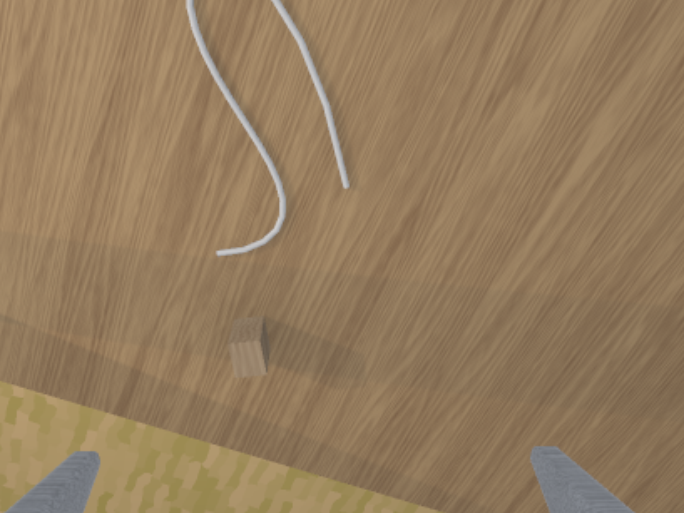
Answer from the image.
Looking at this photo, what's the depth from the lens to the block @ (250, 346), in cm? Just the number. 35.1
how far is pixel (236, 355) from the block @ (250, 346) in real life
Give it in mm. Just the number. 12
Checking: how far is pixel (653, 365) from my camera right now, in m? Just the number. 0.416
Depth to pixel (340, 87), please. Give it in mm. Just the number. 320
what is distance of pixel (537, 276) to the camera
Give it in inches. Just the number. 14.9
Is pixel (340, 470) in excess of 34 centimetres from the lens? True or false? true
